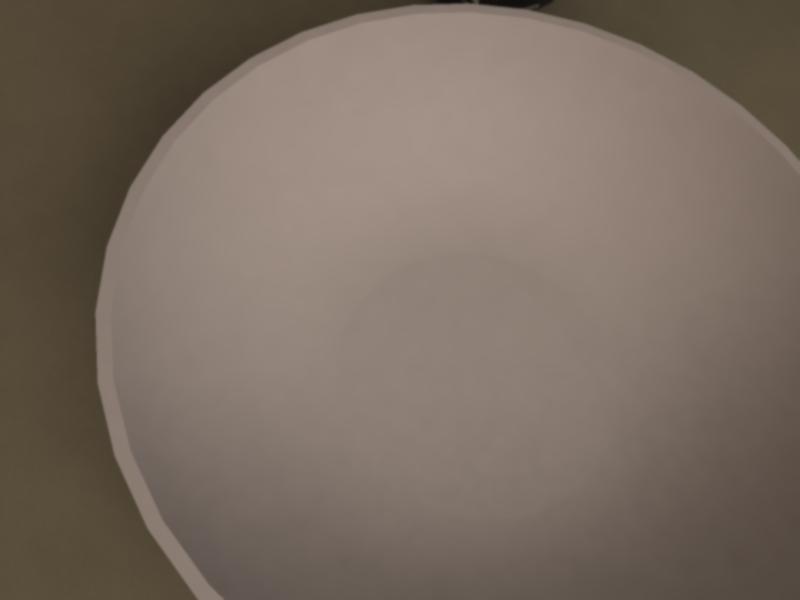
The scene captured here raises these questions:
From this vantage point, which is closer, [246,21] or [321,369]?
[321,369]

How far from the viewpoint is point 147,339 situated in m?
0.199

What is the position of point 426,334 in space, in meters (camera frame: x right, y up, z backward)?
(0.007, -0.009, -0.241)

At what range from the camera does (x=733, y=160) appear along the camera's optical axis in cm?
24.1

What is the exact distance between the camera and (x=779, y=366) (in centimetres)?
23.0

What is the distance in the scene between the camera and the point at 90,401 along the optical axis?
22.4cm

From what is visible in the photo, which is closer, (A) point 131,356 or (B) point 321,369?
(A) point 131,356

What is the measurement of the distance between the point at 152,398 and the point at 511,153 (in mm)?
122

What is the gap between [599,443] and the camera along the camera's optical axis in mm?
233

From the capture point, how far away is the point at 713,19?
1.038ft

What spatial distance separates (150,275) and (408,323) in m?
0.070

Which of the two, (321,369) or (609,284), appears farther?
(609,284)

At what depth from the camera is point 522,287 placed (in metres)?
0.251

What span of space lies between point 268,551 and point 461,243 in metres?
0.103

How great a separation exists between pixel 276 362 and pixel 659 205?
11.3 centimetres

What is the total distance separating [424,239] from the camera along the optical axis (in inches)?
9.99

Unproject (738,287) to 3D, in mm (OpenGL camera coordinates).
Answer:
(89, 3, -241)
